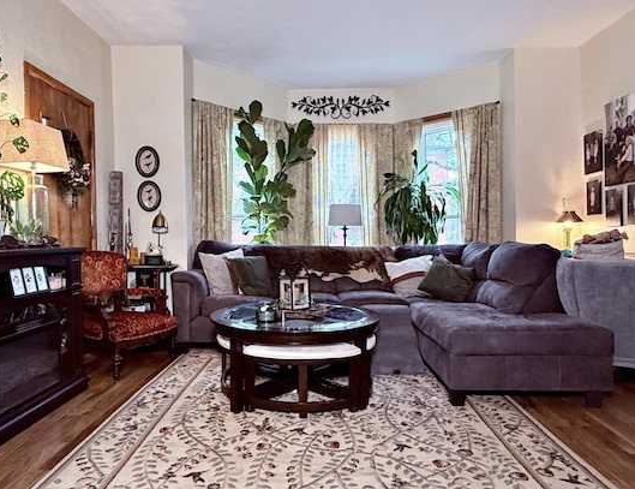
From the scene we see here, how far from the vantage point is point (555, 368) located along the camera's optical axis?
302cm

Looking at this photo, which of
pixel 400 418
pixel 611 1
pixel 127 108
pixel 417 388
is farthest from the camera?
pixel 127 108

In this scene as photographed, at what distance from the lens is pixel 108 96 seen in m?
5.04

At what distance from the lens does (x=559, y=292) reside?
3646 mm

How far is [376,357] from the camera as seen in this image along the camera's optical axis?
3844 mm

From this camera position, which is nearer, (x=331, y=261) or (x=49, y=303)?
(x=49, y=303)

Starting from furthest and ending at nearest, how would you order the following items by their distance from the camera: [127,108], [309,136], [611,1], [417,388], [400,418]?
[309,136] → [127,108] → [611,1] → [417,388] → [400,418]

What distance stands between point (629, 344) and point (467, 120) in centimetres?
302

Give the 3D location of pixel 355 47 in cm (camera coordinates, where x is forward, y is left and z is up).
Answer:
(508, -38, 198)

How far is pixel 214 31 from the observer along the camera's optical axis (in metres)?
4.71

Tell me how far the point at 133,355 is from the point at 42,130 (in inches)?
83.1

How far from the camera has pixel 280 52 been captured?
521 cm

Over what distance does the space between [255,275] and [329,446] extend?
2393 millimetres

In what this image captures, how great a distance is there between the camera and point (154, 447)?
2.43 metres

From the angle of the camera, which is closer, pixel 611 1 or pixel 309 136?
pixel 611 1

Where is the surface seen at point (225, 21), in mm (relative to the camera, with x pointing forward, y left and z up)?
(4465, 818, 1972)

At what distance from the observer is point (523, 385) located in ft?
9.94

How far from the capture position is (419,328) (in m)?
3.73

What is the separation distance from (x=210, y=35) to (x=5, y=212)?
2601 mm

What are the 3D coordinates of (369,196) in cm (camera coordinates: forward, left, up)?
(638, -66, 61)

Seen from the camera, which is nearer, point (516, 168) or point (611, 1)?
point (611, 1)

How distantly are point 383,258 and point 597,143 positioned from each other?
2.31m

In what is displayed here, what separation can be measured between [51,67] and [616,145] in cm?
480
